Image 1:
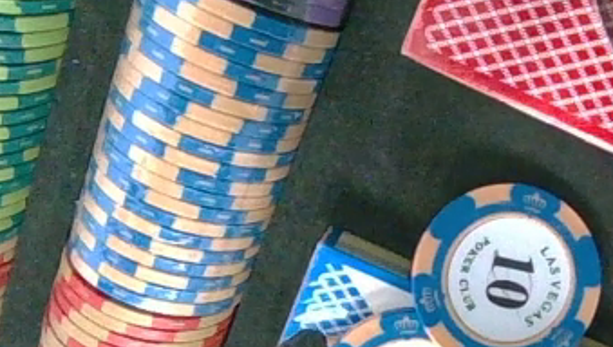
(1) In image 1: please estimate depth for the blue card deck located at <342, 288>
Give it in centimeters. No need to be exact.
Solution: I'd say 17 cm.
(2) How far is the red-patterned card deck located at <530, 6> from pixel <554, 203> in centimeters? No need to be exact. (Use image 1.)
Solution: I'd say 4 cm.
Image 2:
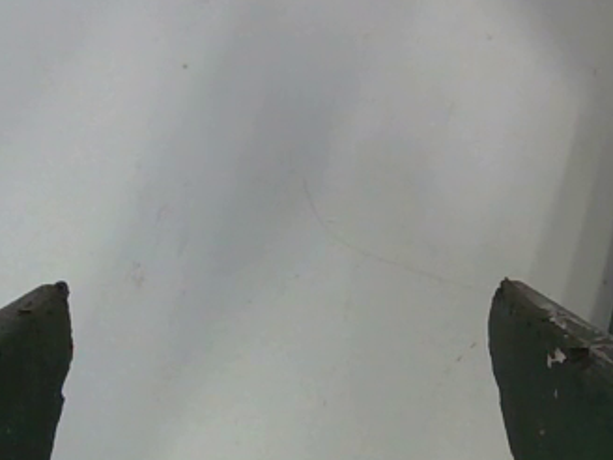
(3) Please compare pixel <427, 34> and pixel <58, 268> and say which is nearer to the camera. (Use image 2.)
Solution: Pixel <58, 268> is closest.
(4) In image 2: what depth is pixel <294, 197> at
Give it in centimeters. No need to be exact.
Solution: Roughly 44 cm.
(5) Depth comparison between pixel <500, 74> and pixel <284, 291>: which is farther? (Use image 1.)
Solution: Pixel <284, 291> is further away.
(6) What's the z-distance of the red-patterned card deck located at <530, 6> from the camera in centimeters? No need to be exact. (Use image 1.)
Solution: That's 14 cm.
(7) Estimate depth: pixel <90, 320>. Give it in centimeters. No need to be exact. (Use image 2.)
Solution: Estimated at 39 cm.
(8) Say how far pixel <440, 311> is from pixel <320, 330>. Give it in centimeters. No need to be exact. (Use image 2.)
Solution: Somewhere around 7 cm.
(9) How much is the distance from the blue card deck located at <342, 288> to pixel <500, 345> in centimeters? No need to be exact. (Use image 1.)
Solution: Just about 4 cm.
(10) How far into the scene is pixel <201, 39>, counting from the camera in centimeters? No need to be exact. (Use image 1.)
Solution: Roughly 15 cm.
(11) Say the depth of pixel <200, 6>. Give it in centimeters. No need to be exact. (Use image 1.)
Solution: That's 15 cm.
